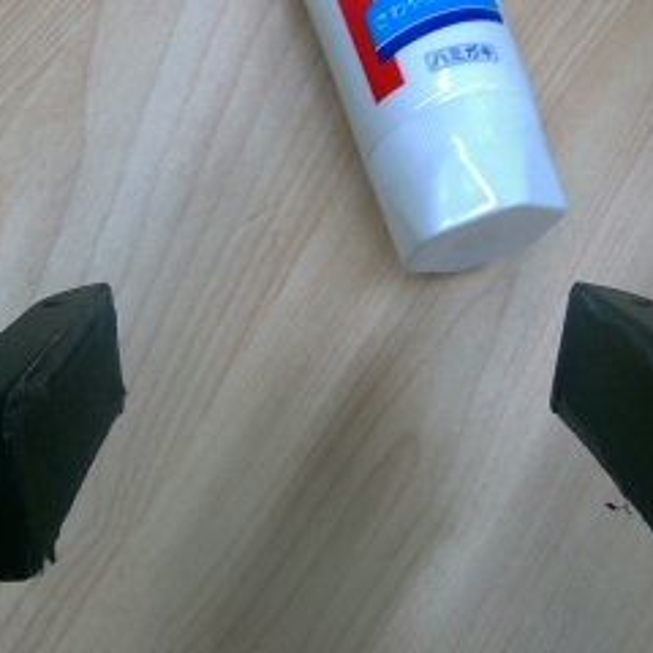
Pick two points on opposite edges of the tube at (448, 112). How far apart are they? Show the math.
Real size ≈ 3.7 cm
Edge pixels: (357, 145), (526, 84)
Size in the image = √((526 − 357)² + (145 − 84)²) = 180 px
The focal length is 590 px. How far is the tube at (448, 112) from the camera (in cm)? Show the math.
Depth = focal length × real size / size in the image = 590 × 3.7 / 180 = 12.1 cm
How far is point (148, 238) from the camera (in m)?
0.154
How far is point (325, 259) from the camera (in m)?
0.153
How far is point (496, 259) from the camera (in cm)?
15.4
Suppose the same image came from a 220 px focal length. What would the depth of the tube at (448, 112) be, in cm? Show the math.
Depth = focal length × real size / size in the image = 220 × 3.7 / 180 = 4.5 cm
